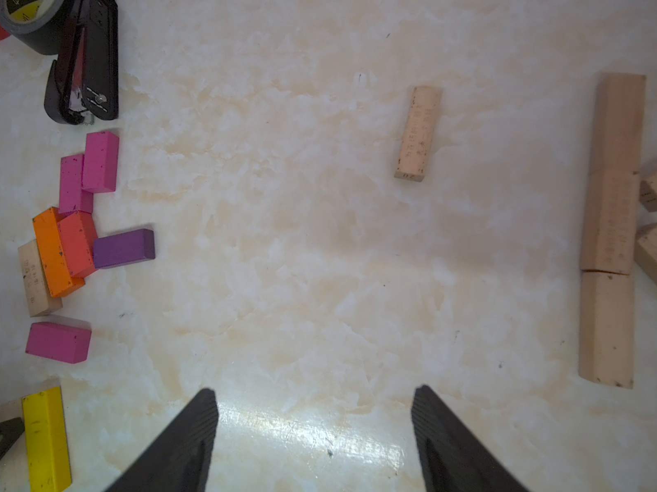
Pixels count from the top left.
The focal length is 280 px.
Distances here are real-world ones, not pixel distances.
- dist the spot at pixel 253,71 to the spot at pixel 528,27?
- 26.5 centimetres
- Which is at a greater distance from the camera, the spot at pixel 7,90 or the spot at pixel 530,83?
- The spot at pixel 7,90
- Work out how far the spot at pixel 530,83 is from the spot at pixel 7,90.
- 59.6 centimetres
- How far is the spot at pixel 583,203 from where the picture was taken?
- 24.3 centimetres
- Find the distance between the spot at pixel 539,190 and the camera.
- 24.8 centimetres
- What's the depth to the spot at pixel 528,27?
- 26.6 centimetres
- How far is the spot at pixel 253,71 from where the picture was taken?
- 29.0 centimetres
